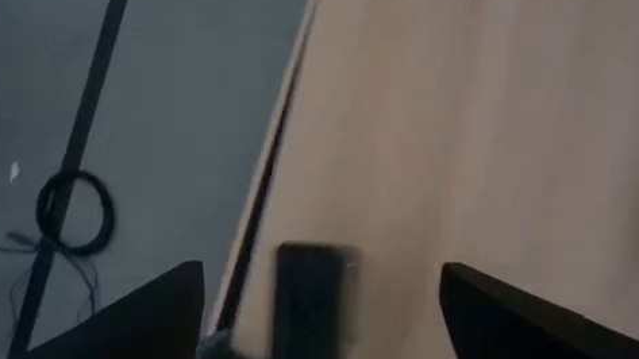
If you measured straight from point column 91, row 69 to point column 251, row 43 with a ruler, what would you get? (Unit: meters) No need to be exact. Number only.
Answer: 0.57
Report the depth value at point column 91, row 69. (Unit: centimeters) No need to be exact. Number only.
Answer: 143
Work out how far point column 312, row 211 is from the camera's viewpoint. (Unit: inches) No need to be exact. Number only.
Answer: 10
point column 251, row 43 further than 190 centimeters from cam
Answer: No
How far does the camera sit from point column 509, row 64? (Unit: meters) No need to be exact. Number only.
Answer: 0.26
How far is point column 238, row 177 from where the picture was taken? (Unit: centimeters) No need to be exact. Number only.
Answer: 126
